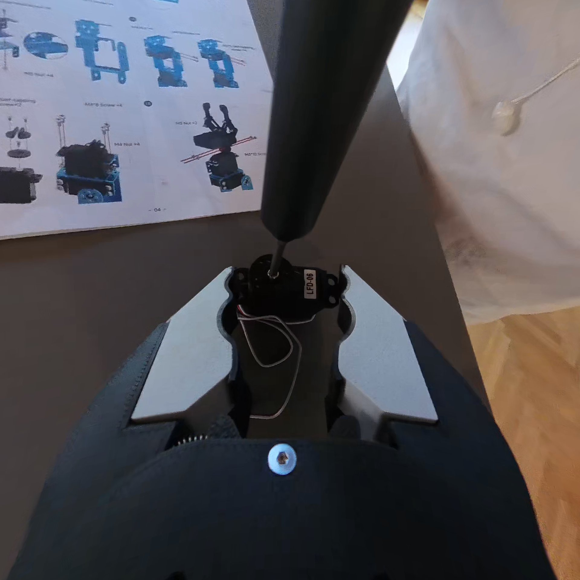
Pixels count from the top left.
camera depth of the black pen-shaped screwdriver located at (317, 119) (centimeters) = 4.6
camera depth of the small black servo motor located at (291, 298) (centimeters) = 12.2
camera depth of the printed assembly sheet located at (125, 110) (centimeters) = 16.8
camera depth of the white shirt located at (502, 157) (centimeters) = 18.3
camera depth of the dark table located at (94, 314) (centimeters) = 13.2
camera depth of the point at (173, 397) (centimeters) = 6.6
the point at (63, 404) range from camera (centimeters) = 11.9
the point at (11, 310) camera range (centimeters) = 12.5
